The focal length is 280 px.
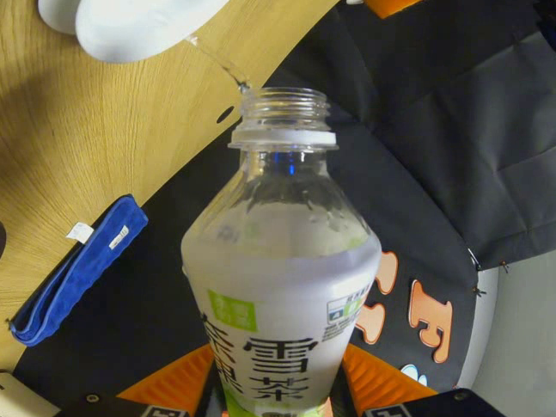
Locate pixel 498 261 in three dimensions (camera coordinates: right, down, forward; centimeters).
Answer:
(104.1, 27.0, 96.8)

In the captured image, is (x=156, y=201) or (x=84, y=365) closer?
(x=84, y=365)

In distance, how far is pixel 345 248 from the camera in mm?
68

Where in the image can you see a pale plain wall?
(546,332)

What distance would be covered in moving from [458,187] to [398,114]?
345 mm

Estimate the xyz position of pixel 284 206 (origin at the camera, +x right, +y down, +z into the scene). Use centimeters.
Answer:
(0.2, -0.1, 7.1)

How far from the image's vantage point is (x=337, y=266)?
0.064 m

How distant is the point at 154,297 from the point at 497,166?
103.4 centimetres

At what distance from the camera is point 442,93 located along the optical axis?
2.173 feet

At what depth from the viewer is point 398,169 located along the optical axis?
0.804 metres

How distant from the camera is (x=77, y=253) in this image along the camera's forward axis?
324mm

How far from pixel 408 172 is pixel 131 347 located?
0.902 meters

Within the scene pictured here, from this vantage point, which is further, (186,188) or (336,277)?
(186,188)

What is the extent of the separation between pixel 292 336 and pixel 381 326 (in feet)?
2.016

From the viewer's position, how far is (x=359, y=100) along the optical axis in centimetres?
75.8

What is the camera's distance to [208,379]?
0.091 meters

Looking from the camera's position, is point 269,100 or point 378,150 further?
point 378,150

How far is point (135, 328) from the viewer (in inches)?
14.56
